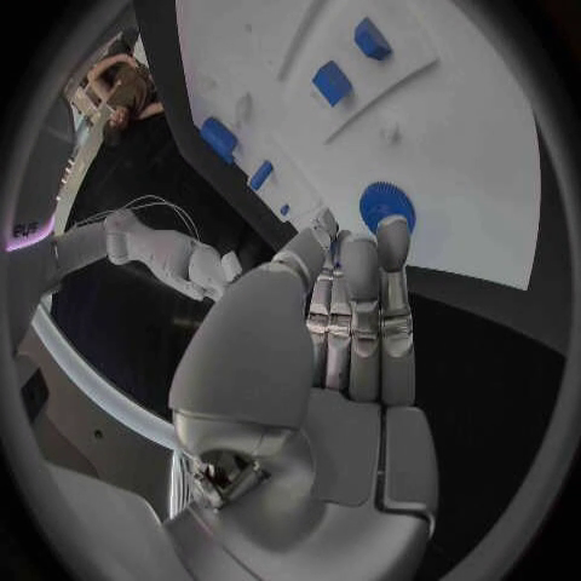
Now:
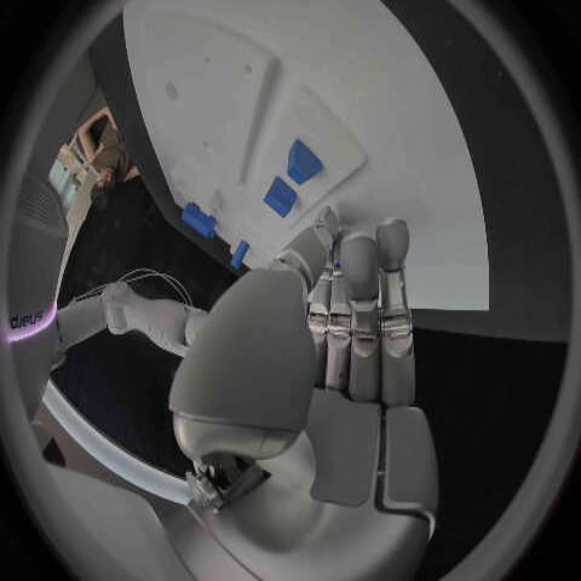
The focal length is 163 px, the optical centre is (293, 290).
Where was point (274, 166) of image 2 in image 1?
[332, 47]
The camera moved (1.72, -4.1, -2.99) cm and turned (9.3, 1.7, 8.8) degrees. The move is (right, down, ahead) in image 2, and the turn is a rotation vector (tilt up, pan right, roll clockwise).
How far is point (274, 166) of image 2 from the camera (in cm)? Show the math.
Match in image 1: (332, 47)
Lens distortion: too large to triangulate
Depth ≈ 10.8 cm
